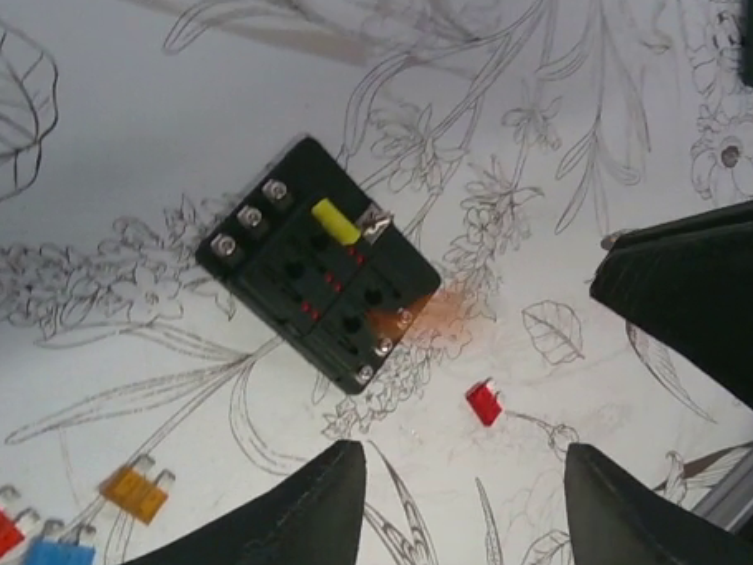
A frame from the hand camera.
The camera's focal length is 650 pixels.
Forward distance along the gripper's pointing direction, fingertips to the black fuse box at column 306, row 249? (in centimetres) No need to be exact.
11 centimetres
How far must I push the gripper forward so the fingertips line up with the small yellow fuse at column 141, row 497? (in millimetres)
30 millimetres
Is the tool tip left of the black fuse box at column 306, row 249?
No
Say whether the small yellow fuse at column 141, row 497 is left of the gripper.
Yes
